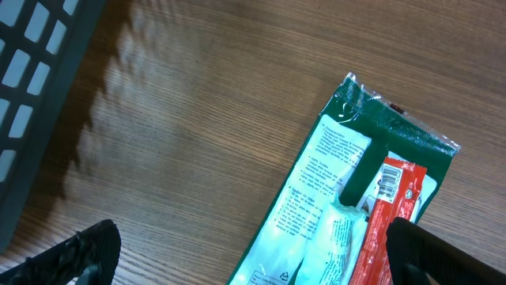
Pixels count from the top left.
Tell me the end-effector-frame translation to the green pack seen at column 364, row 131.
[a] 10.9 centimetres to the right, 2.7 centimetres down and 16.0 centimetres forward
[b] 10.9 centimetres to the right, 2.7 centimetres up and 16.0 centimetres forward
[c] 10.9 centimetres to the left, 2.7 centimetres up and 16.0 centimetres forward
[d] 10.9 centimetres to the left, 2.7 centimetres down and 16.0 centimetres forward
[a]
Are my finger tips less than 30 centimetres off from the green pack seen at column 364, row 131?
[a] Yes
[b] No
[a]
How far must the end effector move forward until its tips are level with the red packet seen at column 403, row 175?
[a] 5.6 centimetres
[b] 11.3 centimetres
[b]
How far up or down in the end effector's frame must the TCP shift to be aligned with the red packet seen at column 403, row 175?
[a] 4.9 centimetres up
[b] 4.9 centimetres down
[b]
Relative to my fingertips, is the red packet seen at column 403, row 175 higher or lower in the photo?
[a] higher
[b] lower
[a]
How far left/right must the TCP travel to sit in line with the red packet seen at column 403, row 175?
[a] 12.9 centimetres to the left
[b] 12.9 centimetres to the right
[b]
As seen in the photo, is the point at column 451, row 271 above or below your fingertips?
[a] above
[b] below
[b]
